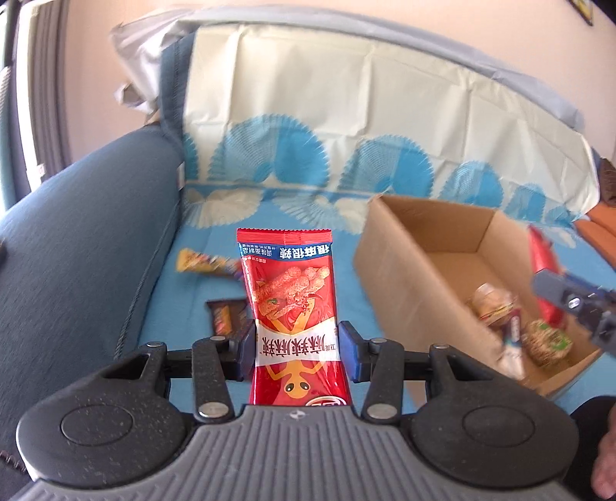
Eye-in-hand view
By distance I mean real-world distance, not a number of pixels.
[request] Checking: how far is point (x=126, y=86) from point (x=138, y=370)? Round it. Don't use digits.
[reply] Twenty-seven inches.
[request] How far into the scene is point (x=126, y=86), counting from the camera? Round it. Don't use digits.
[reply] Nineteen inches.
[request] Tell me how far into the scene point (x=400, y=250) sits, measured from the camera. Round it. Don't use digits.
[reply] Thirteen inches.
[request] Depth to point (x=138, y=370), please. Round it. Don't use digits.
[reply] Three inches.
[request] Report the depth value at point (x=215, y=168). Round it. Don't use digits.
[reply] Twenty-three inches.
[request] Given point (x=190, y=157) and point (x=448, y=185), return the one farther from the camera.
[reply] Point (x=448, y=185).
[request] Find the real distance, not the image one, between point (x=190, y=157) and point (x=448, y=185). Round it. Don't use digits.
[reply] Twenty-six inches.
